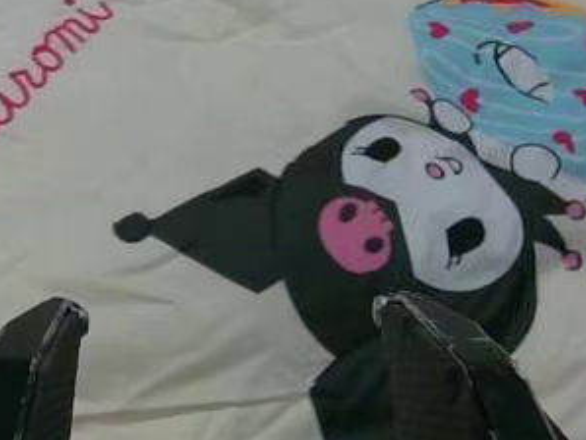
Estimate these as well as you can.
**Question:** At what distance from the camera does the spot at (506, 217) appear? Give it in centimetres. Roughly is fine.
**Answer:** Roughly 42 centimetres.

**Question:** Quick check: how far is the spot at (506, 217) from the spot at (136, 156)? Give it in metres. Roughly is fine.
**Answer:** Just about 0.19 metres.

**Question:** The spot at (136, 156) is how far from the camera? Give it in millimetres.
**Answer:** Maybe 414 millimetres.

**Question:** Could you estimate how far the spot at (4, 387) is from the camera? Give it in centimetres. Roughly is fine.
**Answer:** Estimated at 8 centimetres.

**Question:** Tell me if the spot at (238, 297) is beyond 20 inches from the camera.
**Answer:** no

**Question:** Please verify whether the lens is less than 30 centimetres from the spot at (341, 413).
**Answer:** no

